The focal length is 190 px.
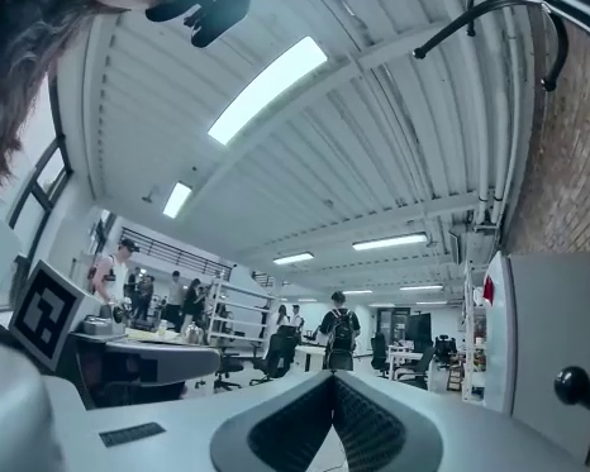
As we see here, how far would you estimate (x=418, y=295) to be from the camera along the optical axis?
149.80 inches

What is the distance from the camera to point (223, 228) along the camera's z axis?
4.204 meters

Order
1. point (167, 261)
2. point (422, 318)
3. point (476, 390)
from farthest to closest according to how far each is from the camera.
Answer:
point (167, 261), point (422, 318), point (476, 390)

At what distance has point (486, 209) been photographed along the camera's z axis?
5.379 feet

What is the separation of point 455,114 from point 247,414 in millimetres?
2186

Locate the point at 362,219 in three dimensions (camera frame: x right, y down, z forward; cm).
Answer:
(105.5, -28.5, 292.2)

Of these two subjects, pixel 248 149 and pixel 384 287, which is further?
pixel 384 287

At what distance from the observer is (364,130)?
174.6 centimetres

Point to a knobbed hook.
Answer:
[577, 386]

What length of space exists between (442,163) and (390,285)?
125.57 inches

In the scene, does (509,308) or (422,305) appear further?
(422,305)

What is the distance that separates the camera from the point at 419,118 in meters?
1.437

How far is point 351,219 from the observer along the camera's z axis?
3.076 m

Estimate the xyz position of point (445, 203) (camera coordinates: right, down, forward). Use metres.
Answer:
(1.899, -0.520, 2.042)

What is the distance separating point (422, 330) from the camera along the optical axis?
333.3 cm

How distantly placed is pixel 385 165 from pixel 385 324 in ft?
13.434

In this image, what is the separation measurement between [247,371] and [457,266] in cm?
472.3

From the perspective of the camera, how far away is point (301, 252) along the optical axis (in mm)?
3991
